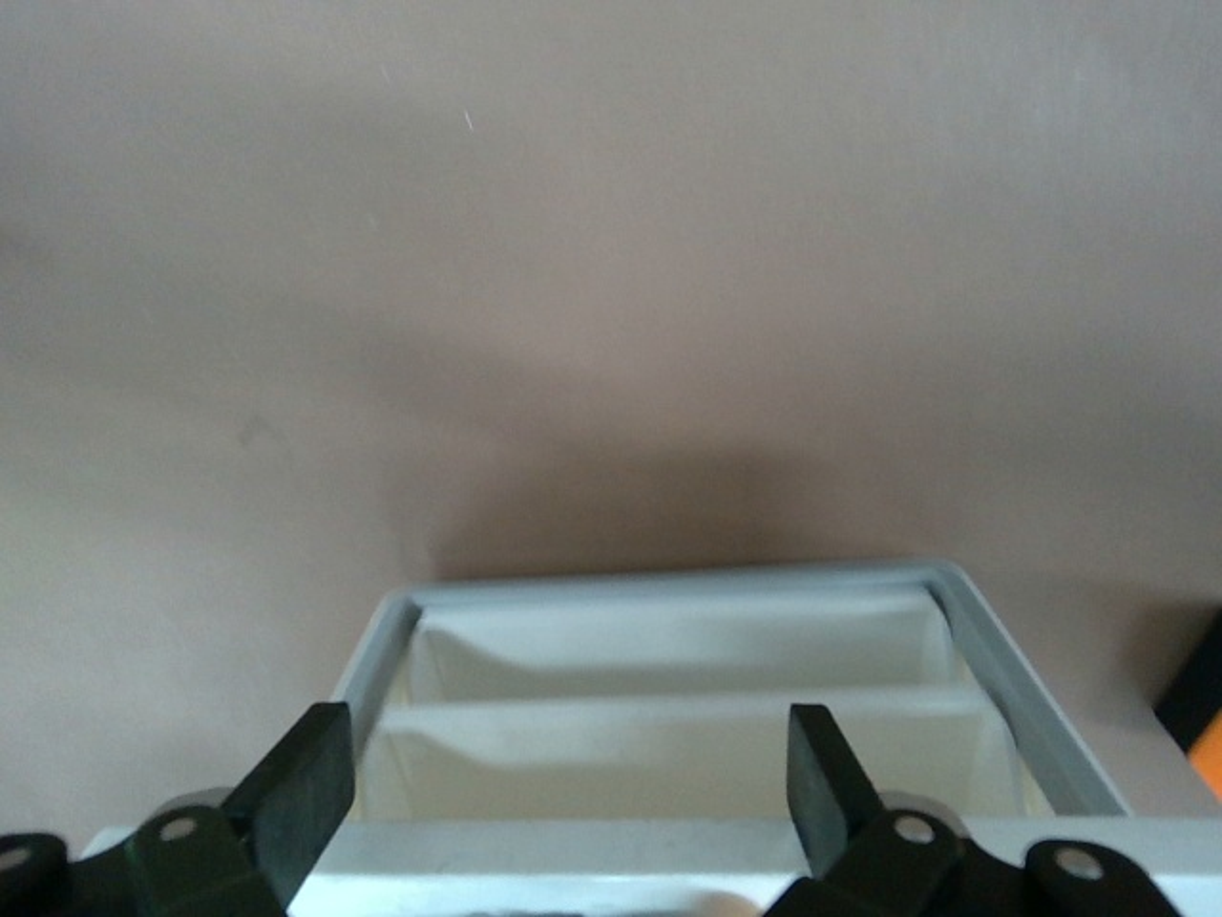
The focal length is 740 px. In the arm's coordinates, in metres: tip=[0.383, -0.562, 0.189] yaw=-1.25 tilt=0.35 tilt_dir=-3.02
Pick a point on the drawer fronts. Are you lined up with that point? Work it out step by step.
Drawer fronts: pixel (671, 755)
Going straight down, the gripper lands at: (622, 423)
Error right in the image ≈ 0.024 m
Error up in the image ≈ -0.112 m
Image right, in the arm's axes = (cos(yaw), sin(yaw)) = (cos(-1.25), sin(-1.25)) = (0.315, -0.949)
Image up, in the arm's axes = (-sin(yaw), cos(yaw)) = (0.949, 0.315)
Move = error right × image right + error up × image up = 0.024 × (0.315, -0.949) + (-0.112) × (0.949, 0.315) = (-0.099, -0.058) m
Goal = tip + move = (0.383, -0.562) + (-0.099, -0.058) = (0.284, -0.620) m
Distance to move = √((-0.099)² + (-0.058)²) = 0.115 m
Lined up (within 0.02 m)? 0.115 ≥ 0.02, so no
